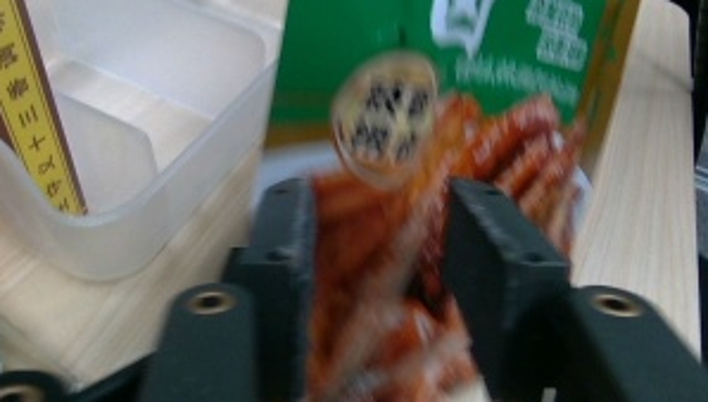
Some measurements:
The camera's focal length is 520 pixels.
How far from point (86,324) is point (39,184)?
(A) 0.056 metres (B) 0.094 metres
A
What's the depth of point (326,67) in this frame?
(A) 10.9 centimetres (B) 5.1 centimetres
A
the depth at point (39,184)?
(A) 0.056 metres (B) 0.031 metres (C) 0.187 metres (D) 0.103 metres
C
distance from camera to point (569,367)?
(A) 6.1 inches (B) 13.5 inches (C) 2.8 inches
C
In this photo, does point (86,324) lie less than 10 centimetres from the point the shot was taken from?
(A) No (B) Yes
A
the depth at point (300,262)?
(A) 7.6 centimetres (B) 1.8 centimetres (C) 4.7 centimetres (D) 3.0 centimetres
A
